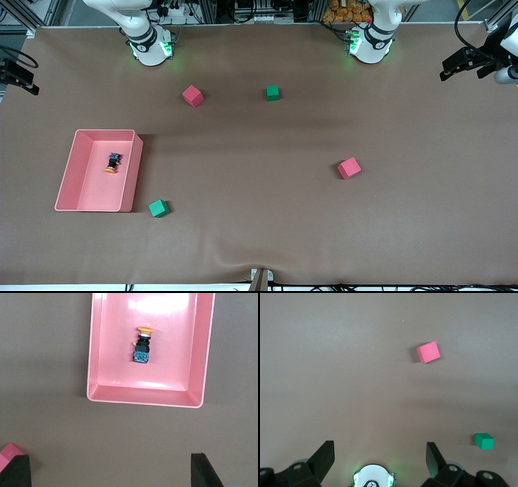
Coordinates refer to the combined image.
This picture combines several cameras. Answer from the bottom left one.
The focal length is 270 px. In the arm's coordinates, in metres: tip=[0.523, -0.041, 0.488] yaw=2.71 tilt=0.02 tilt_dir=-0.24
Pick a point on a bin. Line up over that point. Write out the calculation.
Bin: at (93, 328)
Spot straight below the gripper: (126, 358)
Offset right in the picture: about -0.067 m
Offset up in the picture: about 0.073 m
Picture right, in the arm's axes = (cos(yaw), sin(yaw)) = (cos(2.71), sin(2.71)) = (-0.908, 0.418)
Picture up, in the arm's axes = (-sin(yaw), cos(yaw)) = (-0.418, -0.908)
Move = offset right * picture right + offset up * picture up = -0.067 * (-0.908, 0.418) + 0.073 * (-0.418, -0.908) = (0.030, -0.094) m
Goal = tip + move = (0.523, -0.041) + (0.030, -0.094) = (0.553, -0.135) m
Distance to move = sqrt(0.030^2 + (-0.094)^2) = 0.099 m
Lined up before the move (within 0.02 m)? 0.099 >= 0.02, so no
